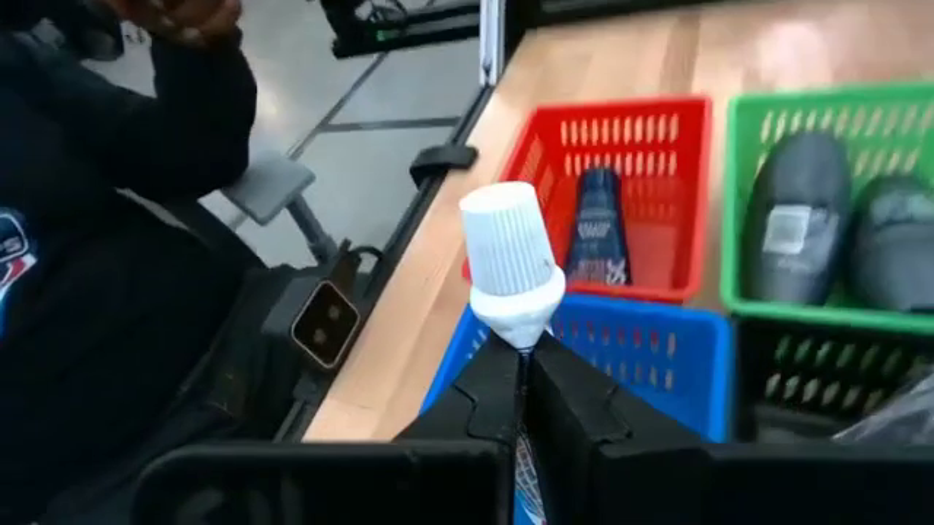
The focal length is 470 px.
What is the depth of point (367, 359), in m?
0.30
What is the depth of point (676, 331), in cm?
19.8
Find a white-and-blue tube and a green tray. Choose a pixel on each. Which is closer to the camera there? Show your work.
White-and-blue tube: at (510, 270), depth ≈ 9.0 cm
Green tray: at (860, 120), depth ≈ 25.1 cm
Comparison: 9.0 < 25.1
Closer: white-and-blue tube
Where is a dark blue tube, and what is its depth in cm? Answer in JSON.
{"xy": [597, 228], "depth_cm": 28.0}
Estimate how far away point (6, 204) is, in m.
0.41
